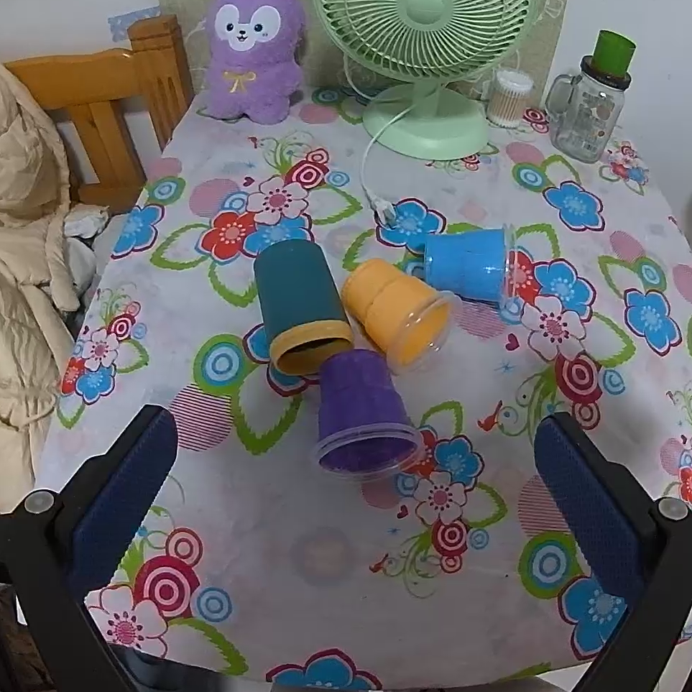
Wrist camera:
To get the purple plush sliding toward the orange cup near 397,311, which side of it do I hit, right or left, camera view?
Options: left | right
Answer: left
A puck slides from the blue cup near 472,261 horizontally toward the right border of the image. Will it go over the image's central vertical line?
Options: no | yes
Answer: no
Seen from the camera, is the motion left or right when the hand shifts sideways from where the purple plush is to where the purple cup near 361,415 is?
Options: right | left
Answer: right
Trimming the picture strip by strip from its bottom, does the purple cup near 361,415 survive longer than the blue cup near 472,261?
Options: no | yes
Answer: no
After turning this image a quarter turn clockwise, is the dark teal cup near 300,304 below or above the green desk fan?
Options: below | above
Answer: above
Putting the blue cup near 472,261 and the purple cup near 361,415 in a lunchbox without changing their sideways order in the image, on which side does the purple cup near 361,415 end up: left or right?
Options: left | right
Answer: left
